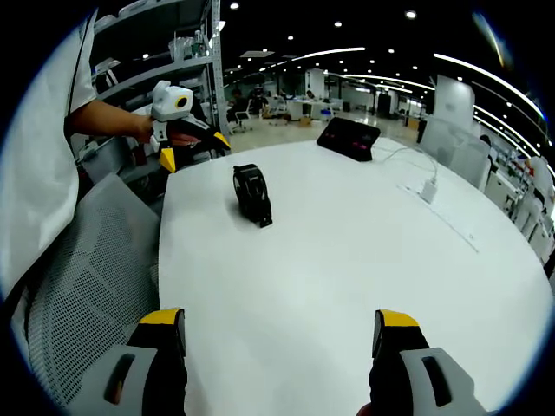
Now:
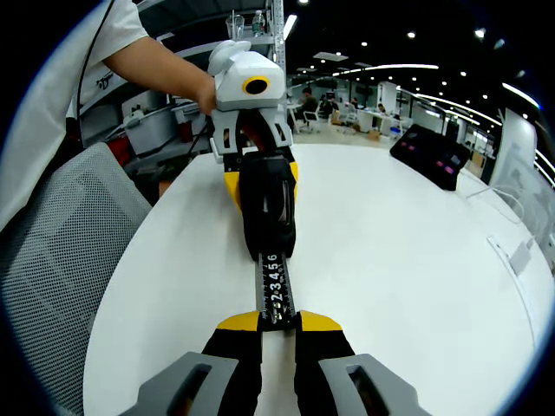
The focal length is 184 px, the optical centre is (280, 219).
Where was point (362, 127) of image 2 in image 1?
[293, 116]
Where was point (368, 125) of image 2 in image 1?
[298, 113]
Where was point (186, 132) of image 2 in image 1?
[140, 155]
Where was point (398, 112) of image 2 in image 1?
[327, 95]
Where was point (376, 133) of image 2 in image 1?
[307, 119]
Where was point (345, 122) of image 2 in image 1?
[276, 115]
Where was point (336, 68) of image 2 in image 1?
[263, 64]
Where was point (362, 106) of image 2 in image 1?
[290, 96]
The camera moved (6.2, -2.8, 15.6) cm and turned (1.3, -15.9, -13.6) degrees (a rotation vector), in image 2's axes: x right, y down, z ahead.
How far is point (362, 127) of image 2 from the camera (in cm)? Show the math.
In image 1: (293, 116)
Lens distortion: too large to triangulate
Estimated depth ≈ 392.4 cm
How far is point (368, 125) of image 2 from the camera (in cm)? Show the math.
In image 1: (298, 113)
Lens distortion: too large to triangulate
Estimated depth ≈ 386.2 cm
